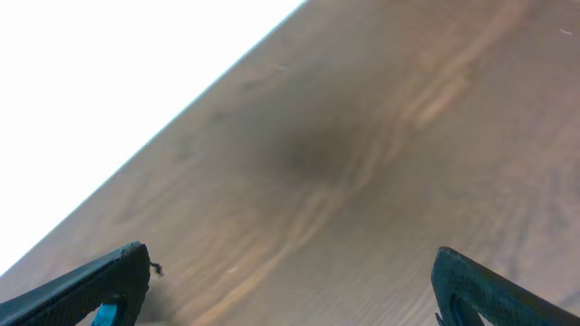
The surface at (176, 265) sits 16.9 inches from the camera.
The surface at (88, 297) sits 2.7 inches from the camera.
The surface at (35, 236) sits 20.8 inches from the camera.
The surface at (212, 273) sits 15.9 inches from the camera.
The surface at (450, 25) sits 17.6 inches from the camera.
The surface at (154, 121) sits 21.0 inches from the camera.
